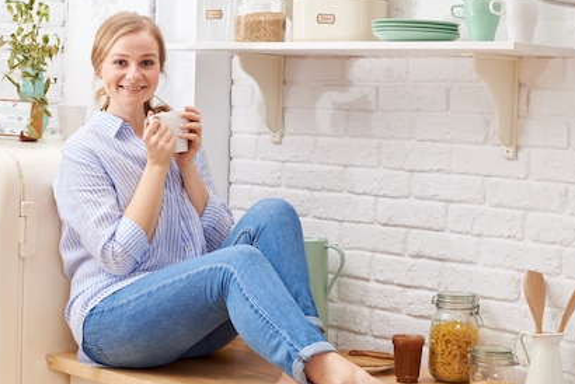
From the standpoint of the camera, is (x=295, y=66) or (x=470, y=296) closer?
(x=470, y=296)

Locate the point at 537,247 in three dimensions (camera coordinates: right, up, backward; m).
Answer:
(0.62, -0.14, -2.97)

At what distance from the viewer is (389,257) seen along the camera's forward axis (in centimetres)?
333

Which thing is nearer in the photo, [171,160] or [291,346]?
[291,346]

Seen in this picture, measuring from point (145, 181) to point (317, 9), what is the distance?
646 millimetres

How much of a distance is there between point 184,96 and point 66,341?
847 mm

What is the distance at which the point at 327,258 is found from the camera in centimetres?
338

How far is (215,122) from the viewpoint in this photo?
3.71 meters

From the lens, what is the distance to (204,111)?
368cm

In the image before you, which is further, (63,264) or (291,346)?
(63,264)

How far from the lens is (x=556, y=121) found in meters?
2.91

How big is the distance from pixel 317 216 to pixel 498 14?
0.94 m

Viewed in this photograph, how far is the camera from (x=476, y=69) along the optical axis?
9.42ft

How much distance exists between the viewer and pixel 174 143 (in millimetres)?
3132

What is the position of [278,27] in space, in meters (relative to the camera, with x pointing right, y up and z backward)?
(-0.03, 0.46, -3.34)

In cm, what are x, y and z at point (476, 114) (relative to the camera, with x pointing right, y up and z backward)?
(49, 20, -309)

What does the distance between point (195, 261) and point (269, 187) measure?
756 mm

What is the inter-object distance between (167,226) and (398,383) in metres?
0.74

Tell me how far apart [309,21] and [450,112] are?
448 mm

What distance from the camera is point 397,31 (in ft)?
9.52

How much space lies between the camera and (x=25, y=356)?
3251mm
